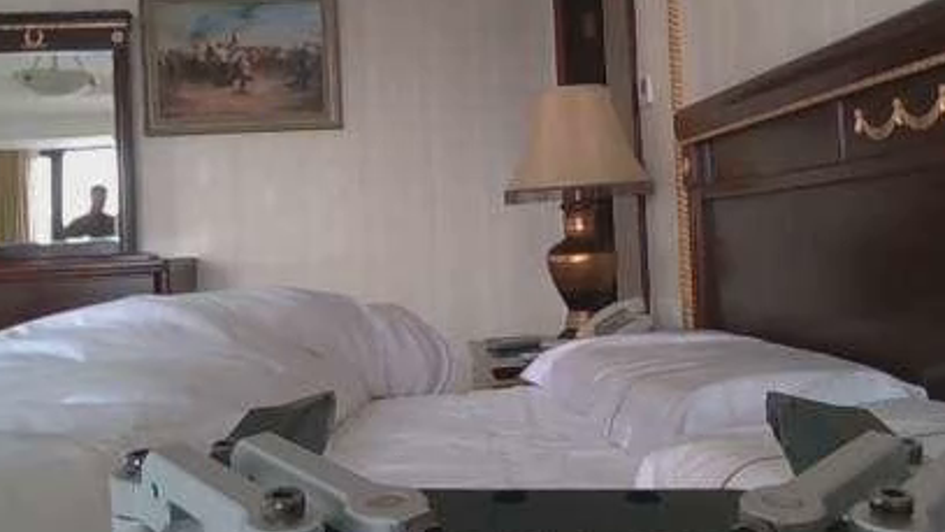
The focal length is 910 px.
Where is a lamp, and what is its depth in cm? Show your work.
Location: (579, 161)
Edges: (539, 98), (617, 285)
Size in the image = sqrt((617 - 539)^2 + (285 - 98)^2) = 203 px
True size ≈ 57.9 cm
Depth = focal length * true size / size in the image = 910 * 57.9 / 203 = 259.6 cm
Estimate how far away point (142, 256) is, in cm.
330.0
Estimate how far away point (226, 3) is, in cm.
376.4
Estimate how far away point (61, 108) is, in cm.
362.1
